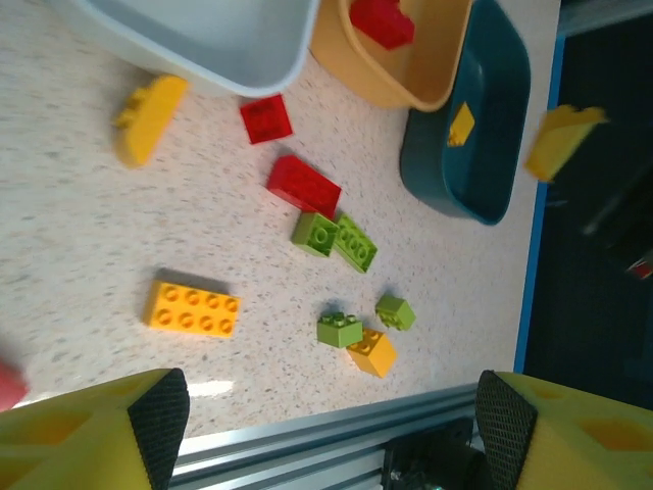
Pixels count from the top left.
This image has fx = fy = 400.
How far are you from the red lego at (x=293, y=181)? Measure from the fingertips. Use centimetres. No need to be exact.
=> roughly 25 cm
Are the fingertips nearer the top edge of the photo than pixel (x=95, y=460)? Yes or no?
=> yes
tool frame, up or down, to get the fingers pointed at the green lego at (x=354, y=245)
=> down
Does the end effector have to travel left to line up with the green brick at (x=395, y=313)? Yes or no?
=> no
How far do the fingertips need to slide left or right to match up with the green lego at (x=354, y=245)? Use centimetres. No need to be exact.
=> 2 cm right
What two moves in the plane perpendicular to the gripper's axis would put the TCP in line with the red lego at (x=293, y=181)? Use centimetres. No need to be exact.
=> 3 cm left, 3 cm down
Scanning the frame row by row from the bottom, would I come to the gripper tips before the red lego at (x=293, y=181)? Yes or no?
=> yes
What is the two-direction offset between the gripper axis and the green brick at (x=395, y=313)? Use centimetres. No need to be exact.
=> 7 cm right, 18 cm down
